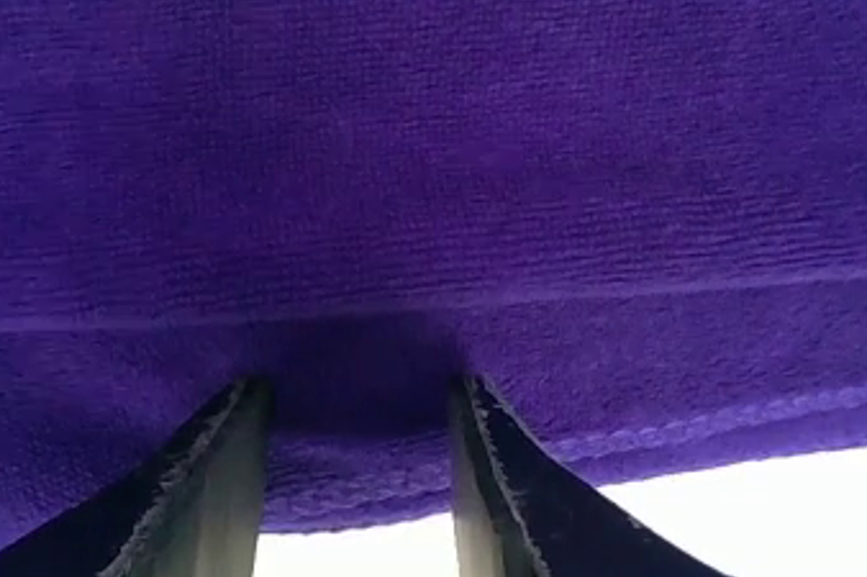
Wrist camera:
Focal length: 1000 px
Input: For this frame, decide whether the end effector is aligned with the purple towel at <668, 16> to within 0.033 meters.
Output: Nope.
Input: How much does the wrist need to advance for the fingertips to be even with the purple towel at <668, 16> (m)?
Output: 0.023 meters.
